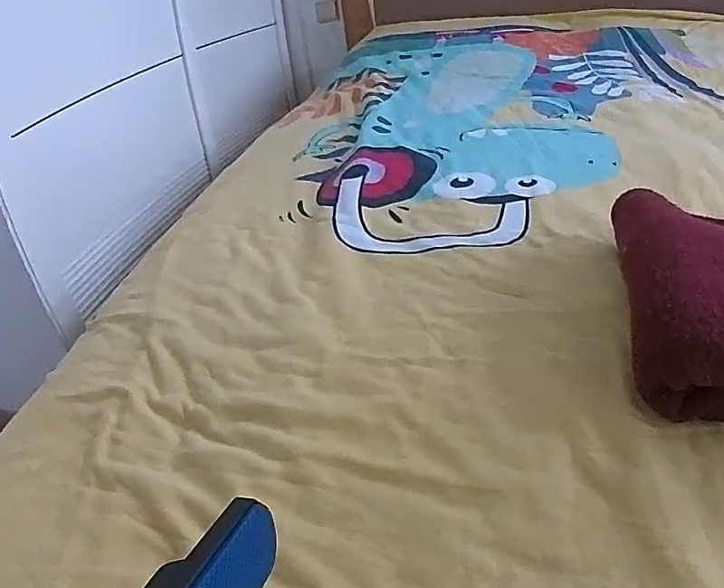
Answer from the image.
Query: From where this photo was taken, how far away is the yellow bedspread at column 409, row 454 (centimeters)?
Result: 36.6
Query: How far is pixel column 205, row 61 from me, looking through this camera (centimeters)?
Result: 147.2
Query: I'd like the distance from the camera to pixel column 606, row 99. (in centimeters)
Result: 99.9
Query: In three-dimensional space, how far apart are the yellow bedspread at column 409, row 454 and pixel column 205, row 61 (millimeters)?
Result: 1445
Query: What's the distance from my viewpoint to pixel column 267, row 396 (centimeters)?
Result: 45.0
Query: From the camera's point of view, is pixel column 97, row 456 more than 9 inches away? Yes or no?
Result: yes
